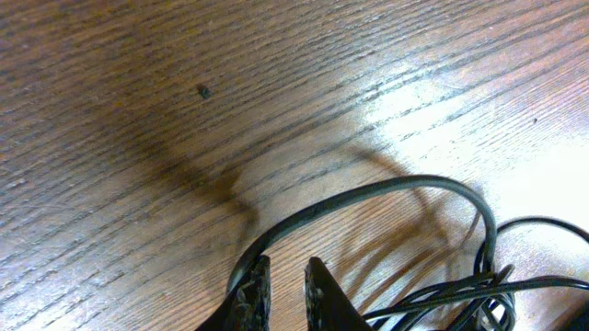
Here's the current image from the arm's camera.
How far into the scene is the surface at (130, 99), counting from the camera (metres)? Somewhere near 0.072 m.
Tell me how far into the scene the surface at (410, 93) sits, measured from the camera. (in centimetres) Approximately 10.8 cm.
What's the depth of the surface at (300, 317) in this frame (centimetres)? Estimated at 12.7 cm.
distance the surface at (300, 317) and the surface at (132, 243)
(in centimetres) Just about 7.8 cm.
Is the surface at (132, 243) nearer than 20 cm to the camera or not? yes
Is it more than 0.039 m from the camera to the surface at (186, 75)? yes
